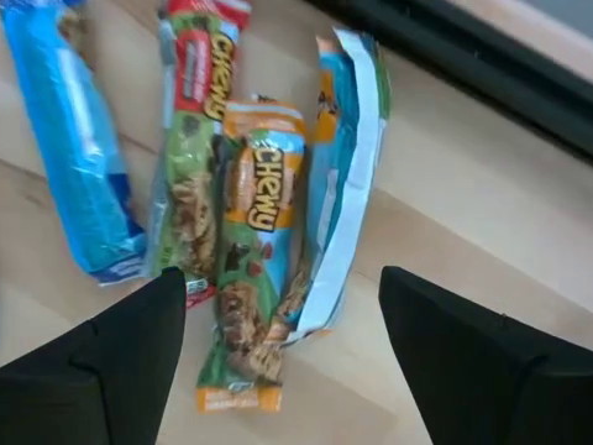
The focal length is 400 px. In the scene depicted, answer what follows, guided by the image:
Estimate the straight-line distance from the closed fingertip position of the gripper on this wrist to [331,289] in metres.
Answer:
0.053

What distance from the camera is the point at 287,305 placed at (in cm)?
16.7

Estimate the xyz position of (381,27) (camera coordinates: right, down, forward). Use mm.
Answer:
(34, -80, 168)

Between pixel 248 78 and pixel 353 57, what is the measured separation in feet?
0.156

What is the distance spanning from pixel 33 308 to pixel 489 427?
7.95 inches

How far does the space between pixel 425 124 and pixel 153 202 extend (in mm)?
122

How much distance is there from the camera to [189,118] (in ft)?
0.507

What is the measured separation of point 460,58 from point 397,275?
4.29 inches

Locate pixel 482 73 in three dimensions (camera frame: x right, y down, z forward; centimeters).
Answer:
(7.4, -6.0, 16.8)

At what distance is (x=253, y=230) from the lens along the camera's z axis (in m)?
0.162

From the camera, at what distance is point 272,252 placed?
0.164m

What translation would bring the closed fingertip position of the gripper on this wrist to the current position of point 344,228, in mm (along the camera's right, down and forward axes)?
(19, -16, 47)

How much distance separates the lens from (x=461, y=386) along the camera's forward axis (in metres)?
0.078

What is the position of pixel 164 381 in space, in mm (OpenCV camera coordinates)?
(-29, 35, 85)

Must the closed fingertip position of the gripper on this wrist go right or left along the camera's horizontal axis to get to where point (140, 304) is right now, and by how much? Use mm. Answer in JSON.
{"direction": "left", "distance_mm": 30}

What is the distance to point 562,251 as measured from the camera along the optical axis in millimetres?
187

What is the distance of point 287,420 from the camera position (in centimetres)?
19.6

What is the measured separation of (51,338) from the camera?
0.190 meters

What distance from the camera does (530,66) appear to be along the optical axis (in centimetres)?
16.5

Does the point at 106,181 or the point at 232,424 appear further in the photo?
the point at 232,424

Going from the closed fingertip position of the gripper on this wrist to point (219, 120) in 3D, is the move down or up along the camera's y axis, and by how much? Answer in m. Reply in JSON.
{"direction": "up", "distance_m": 0.059}

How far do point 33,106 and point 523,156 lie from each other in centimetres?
21.0

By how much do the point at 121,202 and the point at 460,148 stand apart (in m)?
0.149

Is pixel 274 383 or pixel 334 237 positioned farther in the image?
pixel 274 383

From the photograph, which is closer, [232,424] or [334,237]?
[334,237]
